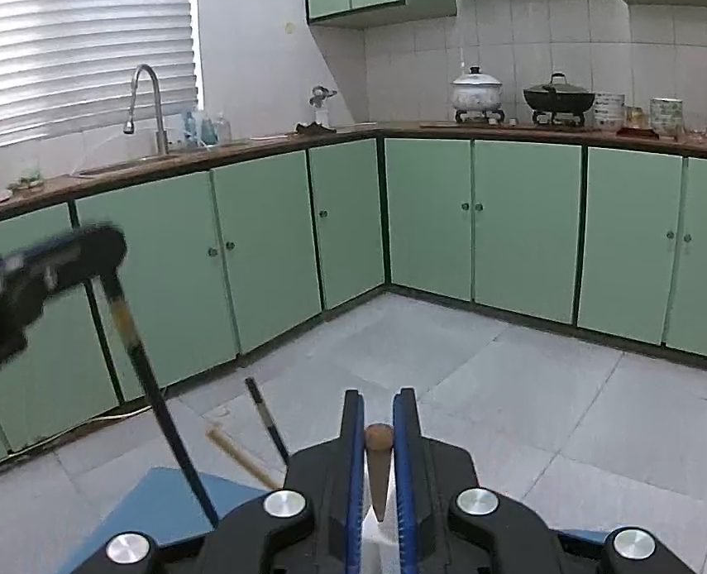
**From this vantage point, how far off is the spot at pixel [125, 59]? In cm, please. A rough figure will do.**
177

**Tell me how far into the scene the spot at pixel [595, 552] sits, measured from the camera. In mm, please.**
66

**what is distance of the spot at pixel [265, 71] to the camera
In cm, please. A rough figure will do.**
229

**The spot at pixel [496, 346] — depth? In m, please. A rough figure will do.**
1.86

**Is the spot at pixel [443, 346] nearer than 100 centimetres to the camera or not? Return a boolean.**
False

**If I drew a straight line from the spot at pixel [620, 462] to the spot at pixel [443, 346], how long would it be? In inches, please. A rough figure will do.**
34

